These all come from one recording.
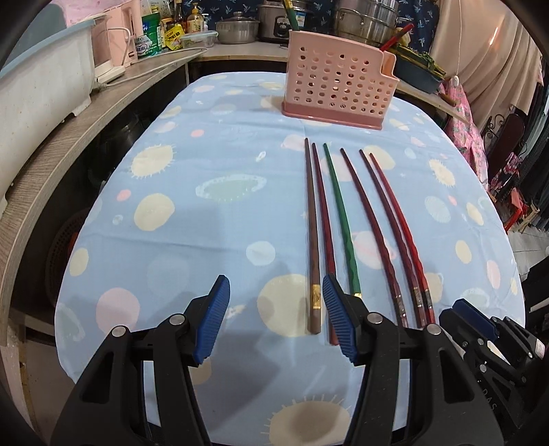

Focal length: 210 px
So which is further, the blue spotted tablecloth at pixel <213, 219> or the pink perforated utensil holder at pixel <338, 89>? The pink perforated utensil holder
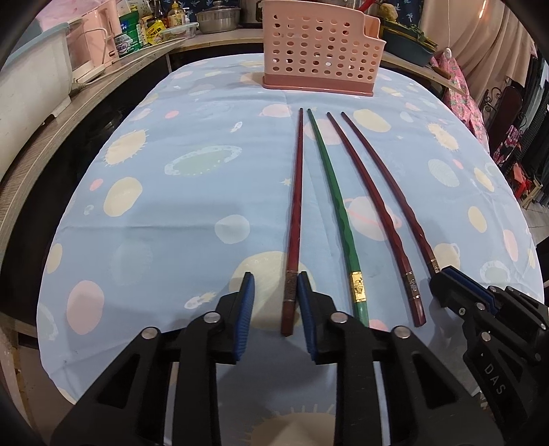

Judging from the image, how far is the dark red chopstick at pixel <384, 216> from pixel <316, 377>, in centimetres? Approximately 12.5 centimetres
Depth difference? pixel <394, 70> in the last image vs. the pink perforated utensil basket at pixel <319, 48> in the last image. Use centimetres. Approximately 28.2 centimetres
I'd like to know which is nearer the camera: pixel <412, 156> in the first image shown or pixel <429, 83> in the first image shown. Pixel <412, 156> in the first image shown
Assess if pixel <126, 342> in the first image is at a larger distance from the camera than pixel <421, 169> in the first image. No
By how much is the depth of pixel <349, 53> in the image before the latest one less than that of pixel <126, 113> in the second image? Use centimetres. 20.3 centimetres
